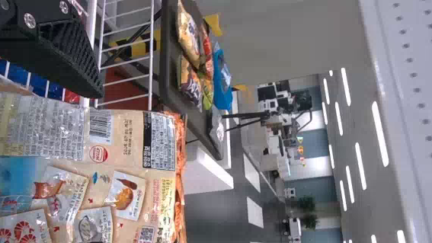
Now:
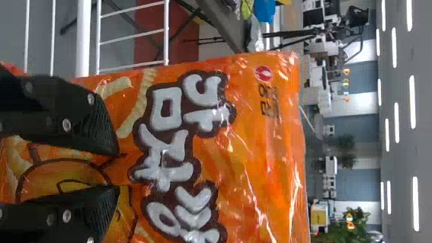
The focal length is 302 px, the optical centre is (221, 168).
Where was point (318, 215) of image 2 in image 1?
out of view
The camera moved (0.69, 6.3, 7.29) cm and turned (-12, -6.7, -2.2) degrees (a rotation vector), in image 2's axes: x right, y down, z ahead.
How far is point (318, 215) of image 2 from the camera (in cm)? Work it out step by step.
In image 1: out of view, so can't triangulate
Depth by eye ≈ 608.9 cm
